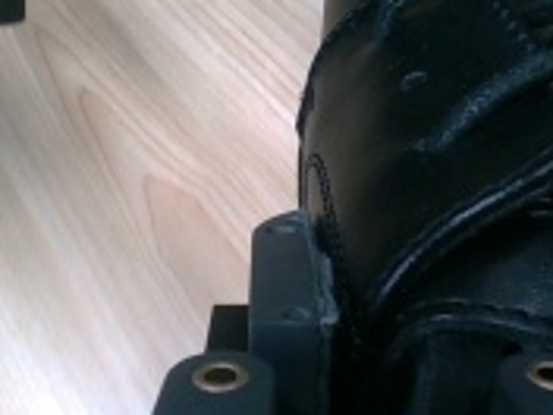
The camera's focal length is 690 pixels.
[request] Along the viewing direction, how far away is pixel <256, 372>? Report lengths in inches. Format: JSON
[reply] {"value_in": 2.8}
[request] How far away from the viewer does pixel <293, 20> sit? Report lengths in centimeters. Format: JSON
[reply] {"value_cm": 24.7}
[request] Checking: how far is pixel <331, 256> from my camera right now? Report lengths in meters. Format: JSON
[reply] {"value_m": 0.093}
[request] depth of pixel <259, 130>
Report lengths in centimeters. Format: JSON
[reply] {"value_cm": 23.7}
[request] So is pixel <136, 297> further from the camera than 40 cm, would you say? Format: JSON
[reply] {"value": false}
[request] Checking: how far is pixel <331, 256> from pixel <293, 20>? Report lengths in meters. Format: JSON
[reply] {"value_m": 0.170}
